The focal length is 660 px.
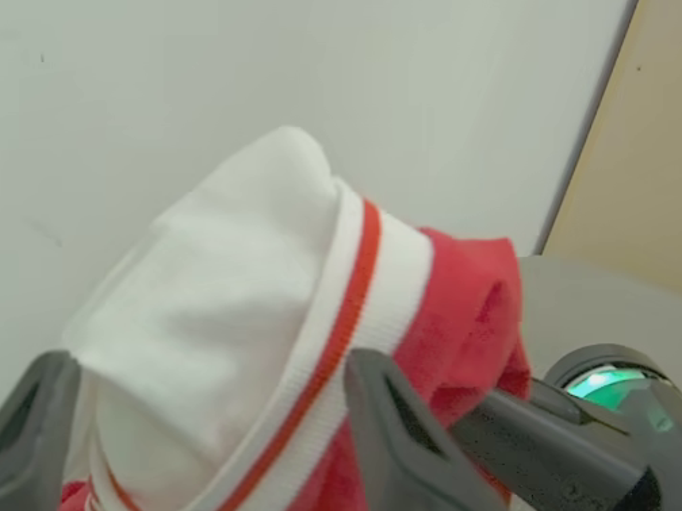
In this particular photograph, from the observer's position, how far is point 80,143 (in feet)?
2.050

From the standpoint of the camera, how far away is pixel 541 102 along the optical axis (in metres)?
1.501

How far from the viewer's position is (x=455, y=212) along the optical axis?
1.367 meters

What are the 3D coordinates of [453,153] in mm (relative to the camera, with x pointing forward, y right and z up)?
(1275, 193, 180)

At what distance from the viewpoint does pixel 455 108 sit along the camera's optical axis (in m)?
1.222

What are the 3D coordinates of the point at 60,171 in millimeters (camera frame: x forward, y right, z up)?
(615, -272, 85)

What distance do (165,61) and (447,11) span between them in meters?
0.545

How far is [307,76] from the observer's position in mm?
874

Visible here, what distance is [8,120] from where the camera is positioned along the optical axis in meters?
0.555

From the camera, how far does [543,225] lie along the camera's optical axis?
70.87 inches

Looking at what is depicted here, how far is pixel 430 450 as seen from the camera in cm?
9.0

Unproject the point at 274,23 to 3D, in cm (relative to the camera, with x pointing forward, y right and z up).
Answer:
(79.5, -8.0, 26.9)

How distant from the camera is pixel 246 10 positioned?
752 millimetres

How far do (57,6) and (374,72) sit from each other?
515 mm

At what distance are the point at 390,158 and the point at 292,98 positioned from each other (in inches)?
10.90
